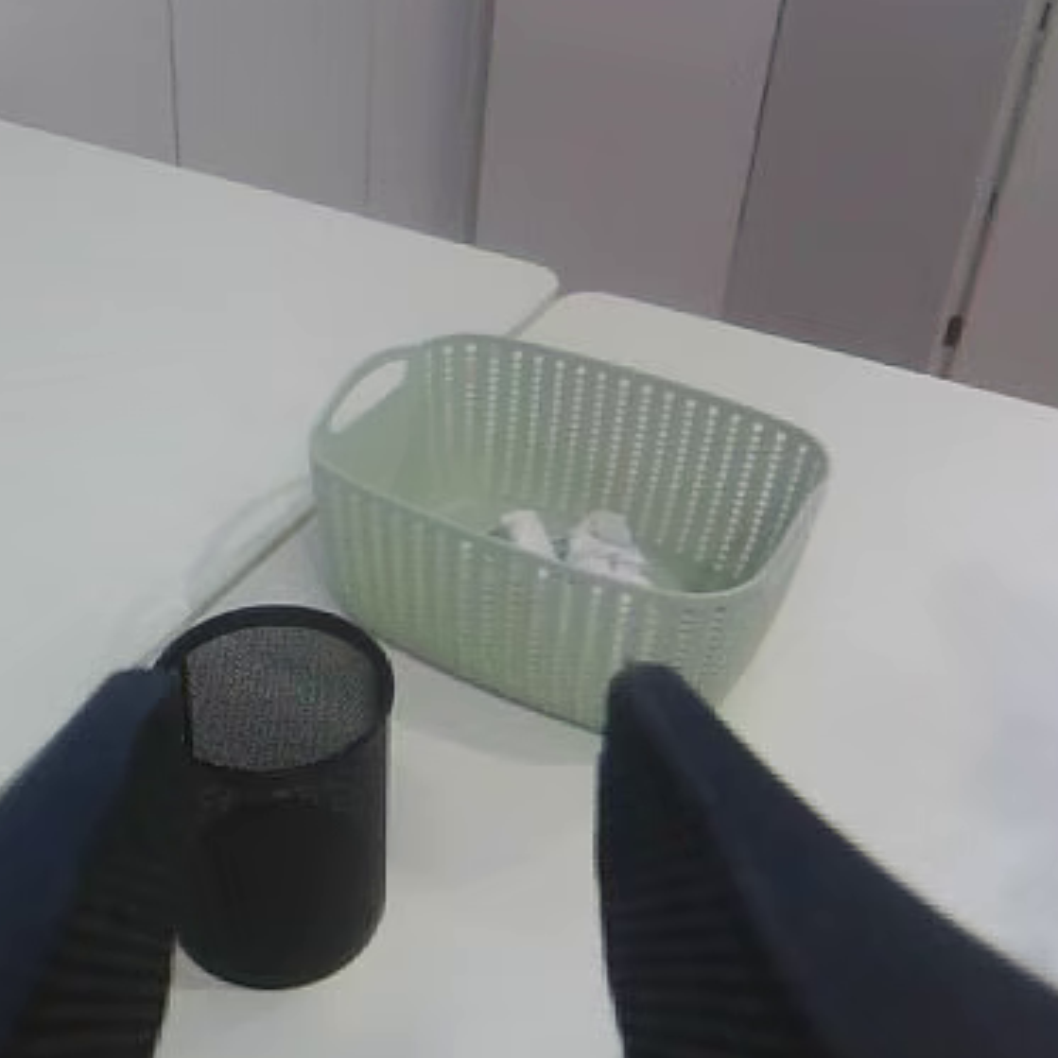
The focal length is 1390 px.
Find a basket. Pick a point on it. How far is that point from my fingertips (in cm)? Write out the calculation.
Where the fingertips would meet: at (393, 769), depth: about 12.0 cm
Basket: at (492, 426), depth: about 71.3 cm
Ahead = object depth - fingertip depth = 71.3 - 12.0 = 59.3 cm
Right of the fingertips: about 6.2 cm
Down from the fingertips: about -1.9 cm
Total distance = sqrt(ahead^2 + right^2 + down^2) = sqrt(59.3^2 + 6.2^2 + (-1.9)^2) = 59.7 cm
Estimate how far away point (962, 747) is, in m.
0.59
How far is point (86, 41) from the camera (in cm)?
134.1
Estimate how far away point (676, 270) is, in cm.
207.7
